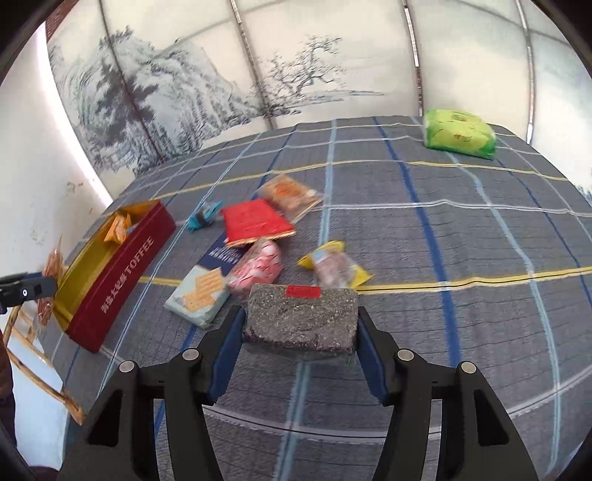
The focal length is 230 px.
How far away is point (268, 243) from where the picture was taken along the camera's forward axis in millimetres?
187

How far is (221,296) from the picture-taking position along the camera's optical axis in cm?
18.7

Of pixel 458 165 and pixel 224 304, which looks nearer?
pixel 224 304

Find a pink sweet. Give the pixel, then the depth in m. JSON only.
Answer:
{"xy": [255, 268], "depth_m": 0.174}

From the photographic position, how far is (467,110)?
1.537ft

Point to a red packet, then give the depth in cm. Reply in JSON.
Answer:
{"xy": [255, 222], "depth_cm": 21.8}

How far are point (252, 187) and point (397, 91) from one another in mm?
557

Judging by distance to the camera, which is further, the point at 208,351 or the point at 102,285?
the point at 102,285

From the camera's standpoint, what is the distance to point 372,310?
0.520 ft

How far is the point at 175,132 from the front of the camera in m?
0.701

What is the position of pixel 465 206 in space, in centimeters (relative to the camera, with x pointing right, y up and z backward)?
(19.5, 5.1, -20.7)

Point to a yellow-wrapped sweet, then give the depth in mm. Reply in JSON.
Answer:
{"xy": [335, 265], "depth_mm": 170}

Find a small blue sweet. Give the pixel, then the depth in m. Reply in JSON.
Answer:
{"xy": [202, 218], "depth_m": 0.279}

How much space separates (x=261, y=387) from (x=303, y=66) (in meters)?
0.755

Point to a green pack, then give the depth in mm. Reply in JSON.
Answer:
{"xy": [459, 135], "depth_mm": 268}

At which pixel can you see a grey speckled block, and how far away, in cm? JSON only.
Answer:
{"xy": [302, 318], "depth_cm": 10.8}

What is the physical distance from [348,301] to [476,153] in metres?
0.372

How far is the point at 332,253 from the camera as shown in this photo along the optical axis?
6.91 inches

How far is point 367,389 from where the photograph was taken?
12.0cm

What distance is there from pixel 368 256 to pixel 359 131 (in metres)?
0.352

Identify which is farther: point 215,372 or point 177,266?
point 177,266

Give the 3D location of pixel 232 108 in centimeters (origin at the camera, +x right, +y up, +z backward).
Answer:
(-21.9, 48.5, -64.4)

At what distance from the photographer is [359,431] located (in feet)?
0.332
